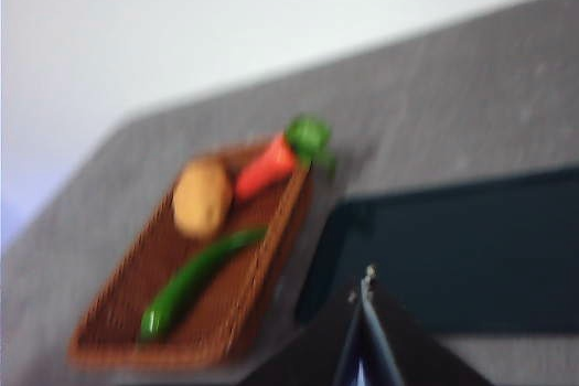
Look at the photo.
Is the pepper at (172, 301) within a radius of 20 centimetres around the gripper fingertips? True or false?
false

